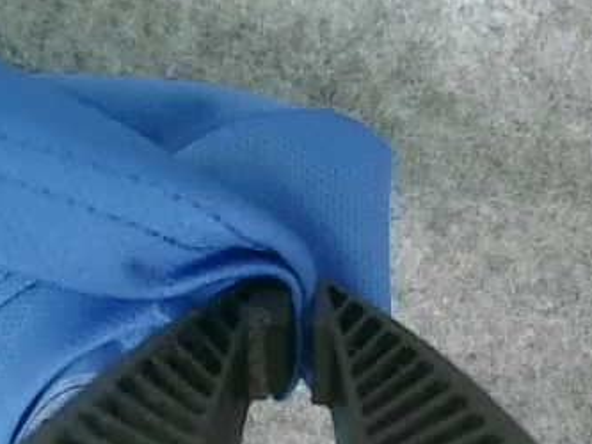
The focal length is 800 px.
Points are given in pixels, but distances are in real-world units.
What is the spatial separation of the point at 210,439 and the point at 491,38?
0.425ft

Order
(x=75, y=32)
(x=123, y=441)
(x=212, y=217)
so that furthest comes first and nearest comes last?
(x=75, y=32)
(x=212, y=217)
(x=123, y=441)

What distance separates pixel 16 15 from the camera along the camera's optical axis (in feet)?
0.599

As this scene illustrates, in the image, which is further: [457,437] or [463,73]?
[463,73]

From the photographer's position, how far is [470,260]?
0.662ft

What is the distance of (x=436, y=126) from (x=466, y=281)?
0.132 feet

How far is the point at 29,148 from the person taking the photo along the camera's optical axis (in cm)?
13.1

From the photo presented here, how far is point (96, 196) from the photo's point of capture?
5.27 inches

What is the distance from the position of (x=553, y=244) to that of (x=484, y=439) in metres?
0.117

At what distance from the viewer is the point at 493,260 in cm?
20.2

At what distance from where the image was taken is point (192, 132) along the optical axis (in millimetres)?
156

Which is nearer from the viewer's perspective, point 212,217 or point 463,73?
point 212,217

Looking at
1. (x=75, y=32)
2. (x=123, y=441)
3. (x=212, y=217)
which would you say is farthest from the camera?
(x=75, y=32)

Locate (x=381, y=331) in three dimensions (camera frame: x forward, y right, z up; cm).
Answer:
(11.7, 1.2, -1.6)

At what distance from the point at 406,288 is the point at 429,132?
4.0 cm

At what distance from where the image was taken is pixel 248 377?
0.403ft

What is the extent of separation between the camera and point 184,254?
0.139 m

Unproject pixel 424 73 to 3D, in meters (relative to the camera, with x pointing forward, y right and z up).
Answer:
(0.192, 0.031, 0.036)

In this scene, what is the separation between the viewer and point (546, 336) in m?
0.207

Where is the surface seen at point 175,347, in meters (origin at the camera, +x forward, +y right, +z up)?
(0.113, -0.016, -0.017)

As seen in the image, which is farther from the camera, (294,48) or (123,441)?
(294,48)

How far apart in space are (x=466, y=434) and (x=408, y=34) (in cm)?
11.6
